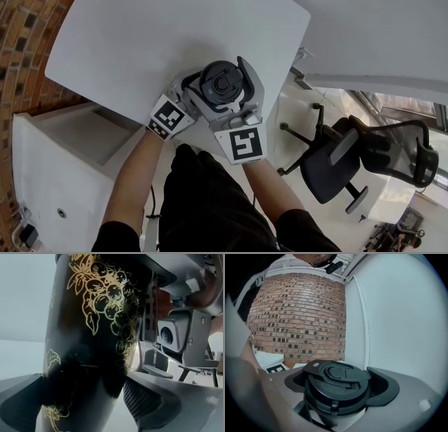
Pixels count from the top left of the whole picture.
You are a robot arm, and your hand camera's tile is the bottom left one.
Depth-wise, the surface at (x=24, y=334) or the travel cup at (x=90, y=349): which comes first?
The travel cup at (x=90, y=349).
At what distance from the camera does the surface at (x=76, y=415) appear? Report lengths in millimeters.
92 millimeters.
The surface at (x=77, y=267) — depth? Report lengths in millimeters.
60 millimeters.
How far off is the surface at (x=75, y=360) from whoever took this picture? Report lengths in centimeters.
7.5 centimeters.
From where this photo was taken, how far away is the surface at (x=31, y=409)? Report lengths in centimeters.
7.5 centimeters.
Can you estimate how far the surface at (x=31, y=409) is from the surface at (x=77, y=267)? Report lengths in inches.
5.2 inches.
